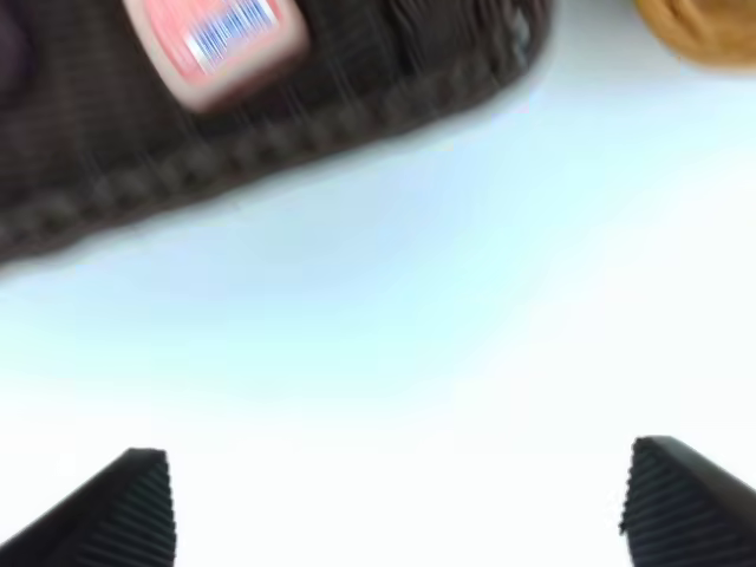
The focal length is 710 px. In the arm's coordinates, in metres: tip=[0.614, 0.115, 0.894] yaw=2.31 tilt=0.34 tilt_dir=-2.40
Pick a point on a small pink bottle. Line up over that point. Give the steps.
Small pink bottle: pixel (214, 50)
Where the gripper would land: (391, 335)
Error right in the picture ~ -0.059 m
Error up in the picture ~ 0.104 m
Picture right, in the arm's axes = (cos(yaw), sin(yaw)) = (cos(2.31), sin(2.31)) = (-0.674, 0.739)
Picture up, in the arm's axes = (-sin(yaw), cos(yaw)) = (-0.739, -0.674)
Move = error right * picture right + error up * picture up = -0.059 * (-0.674, 0.739) + 0.104 * (-0.739, -0.674) = (-0.037, -0.114) m
Goal = tip + move = (0.614, 0.115) + (-0.037, -0.114) = (0.577, 0.001) m
Length of the move = sqrt((-0.037)**2 + (-0.114)**2) = 0.120 m
Lined up before moving (within 0.02 m)? 0.120 >= 0.02, so no
